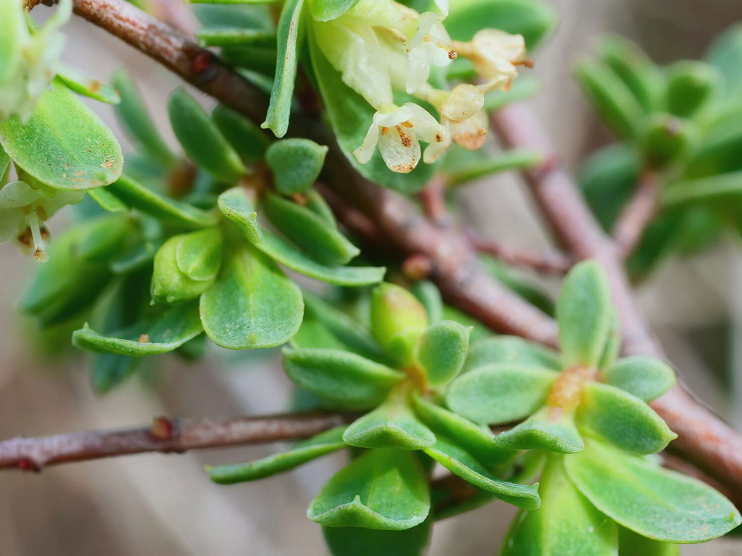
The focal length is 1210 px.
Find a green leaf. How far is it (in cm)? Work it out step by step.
Location: (651, 497)
Opposite edges: (563, 460), (732, 527)
Apparent size = √((732 − 563)² + (527 − 460)²) = 182 px
Real size ≈ 1.2 cm
Depth = focal length × real size ÷ apparent size = 1210 × 1.2 ÷ 182 = 8.0 cm
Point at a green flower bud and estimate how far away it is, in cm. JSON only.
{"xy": [397, 320], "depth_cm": 8.2}
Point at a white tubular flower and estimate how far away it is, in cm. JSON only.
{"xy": [429, 43], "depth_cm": 7.7}
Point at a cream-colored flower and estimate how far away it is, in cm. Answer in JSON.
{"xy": [400, 136], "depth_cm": 7.7}
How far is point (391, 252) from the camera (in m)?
0.094
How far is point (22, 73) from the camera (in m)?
0.066
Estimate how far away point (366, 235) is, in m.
0.093
